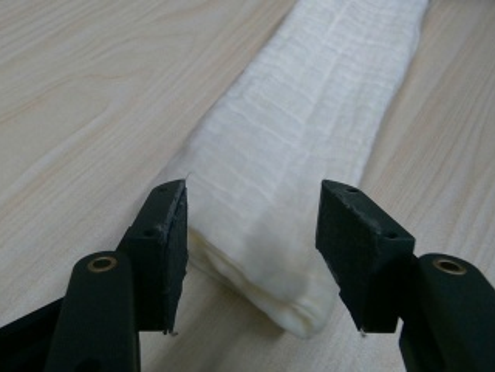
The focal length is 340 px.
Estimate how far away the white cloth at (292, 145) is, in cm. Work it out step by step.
Real span: about 8.1 cm
Edge pixels: (204, 117), (362, 168)
Apparent span = sqrt((362 - 204)^2 + (168 - 117)^2) = 166 px
Depth = focal length * real span / apparent span = 340 * 8.1 / 166 = 16.6 cm
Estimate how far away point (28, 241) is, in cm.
13.4
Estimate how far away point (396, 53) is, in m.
0.204
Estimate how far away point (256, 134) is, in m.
0.161
